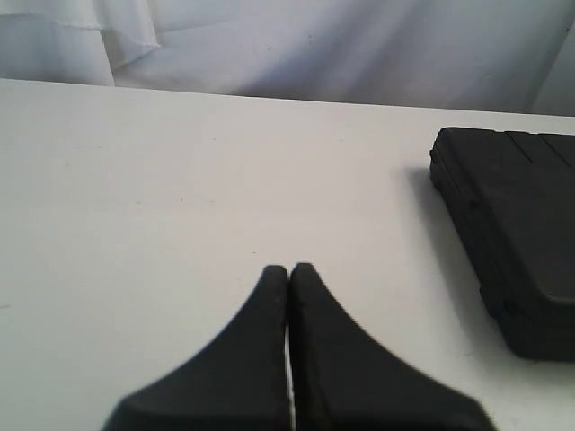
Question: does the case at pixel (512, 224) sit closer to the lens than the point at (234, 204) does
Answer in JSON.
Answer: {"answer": true}

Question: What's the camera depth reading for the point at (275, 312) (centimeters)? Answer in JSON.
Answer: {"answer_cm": 8.9}

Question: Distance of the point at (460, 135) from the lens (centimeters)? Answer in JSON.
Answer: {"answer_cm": 47.4}

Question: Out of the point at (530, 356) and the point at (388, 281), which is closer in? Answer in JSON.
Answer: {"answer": "point at (530, 356)"}

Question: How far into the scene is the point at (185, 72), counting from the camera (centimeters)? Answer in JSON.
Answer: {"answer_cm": 85.1}

